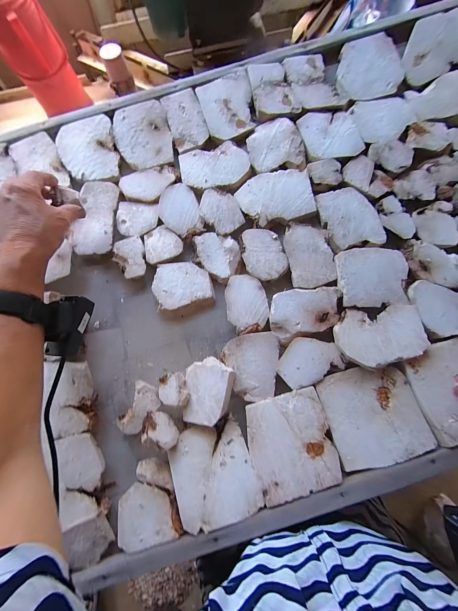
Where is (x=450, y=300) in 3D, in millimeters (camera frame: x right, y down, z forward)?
(299, -7, 316)

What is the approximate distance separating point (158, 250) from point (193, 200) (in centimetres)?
10.1

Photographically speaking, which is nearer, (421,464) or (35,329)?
(35,329)

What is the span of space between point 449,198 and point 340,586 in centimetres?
49.3

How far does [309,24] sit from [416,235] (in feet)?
2.964

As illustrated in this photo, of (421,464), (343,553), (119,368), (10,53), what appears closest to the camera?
(343,553)

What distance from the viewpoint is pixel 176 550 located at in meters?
0.266

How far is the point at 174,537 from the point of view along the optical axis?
0.269 meters

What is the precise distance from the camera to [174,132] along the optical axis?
1.306 feet

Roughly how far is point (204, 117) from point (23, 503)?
522 mm

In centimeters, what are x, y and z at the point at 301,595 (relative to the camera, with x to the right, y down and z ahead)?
(5.4, 21.5, 17.3)

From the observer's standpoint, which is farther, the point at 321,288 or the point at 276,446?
the point at 321,288

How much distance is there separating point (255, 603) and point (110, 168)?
1.781ft

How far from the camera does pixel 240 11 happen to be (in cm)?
57.2

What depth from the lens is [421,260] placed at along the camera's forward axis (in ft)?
1.080

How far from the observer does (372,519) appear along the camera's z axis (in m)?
0.344

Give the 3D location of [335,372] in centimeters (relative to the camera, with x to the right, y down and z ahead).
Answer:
(13.8, 8.7, 30.3)

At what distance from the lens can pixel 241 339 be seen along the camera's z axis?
1.046ft

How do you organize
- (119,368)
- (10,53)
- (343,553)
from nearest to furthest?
(343,553) < (119,368) < (10,53)

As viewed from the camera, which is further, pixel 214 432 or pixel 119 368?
pixel 119 368

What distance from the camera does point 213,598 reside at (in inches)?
6.56

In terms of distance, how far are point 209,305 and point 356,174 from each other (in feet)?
1.006

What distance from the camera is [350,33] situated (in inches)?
15.96
